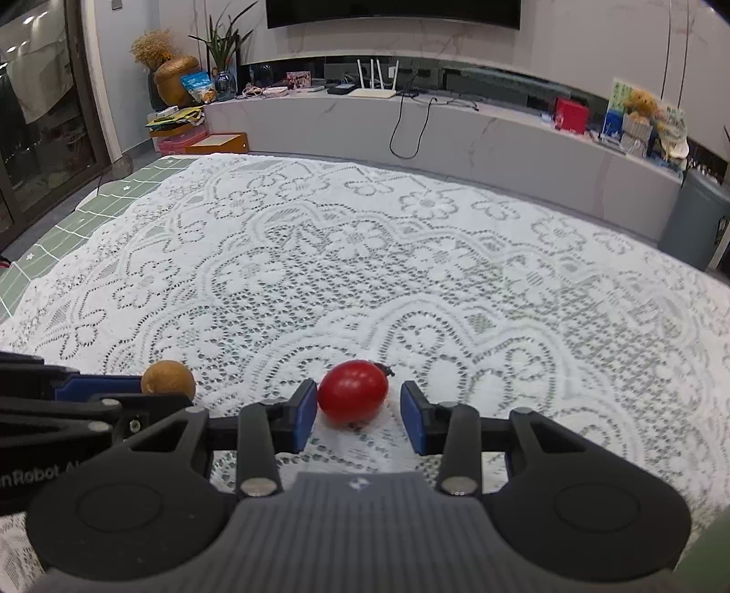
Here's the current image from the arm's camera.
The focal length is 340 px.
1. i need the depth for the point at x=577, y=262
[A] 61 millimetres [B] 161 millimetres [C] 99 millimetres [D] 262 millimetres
[D]
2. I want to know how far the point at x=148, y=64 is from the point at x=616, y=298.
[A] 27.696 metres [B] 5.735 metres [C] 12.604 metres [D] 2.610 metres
[D]
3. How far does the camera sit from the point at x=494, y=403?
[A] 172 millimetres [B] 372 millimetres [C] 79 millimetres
[A]
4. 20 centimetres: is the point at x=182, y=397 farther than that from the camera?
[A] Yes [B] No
[B]
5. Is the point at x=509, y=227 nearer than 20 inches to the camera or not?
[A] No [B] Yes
[B]
